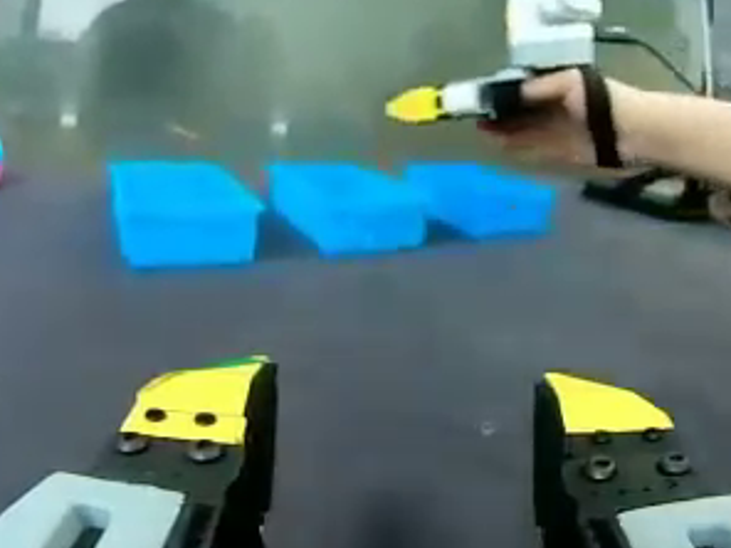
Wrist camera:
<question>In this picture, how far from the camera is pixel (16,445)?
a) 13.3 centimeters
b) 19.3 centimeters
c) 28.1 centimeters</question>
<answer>b</answer>
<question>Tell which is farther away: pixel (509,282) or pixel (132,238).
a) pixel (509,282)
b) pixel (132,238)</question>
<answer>a</answer>
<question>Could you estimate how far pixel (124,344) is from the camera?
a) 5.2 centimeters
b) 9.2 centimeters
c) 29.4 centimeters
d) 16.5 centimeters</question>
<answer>c</answer>
